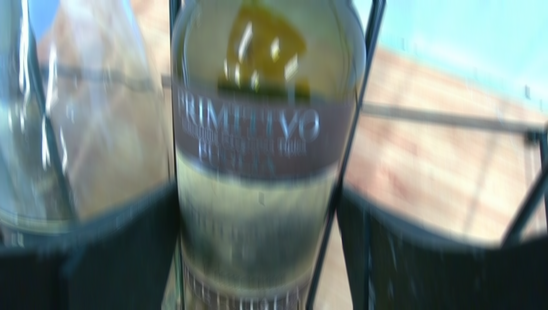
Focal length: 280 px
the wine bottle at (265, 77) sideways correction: 4 mm right
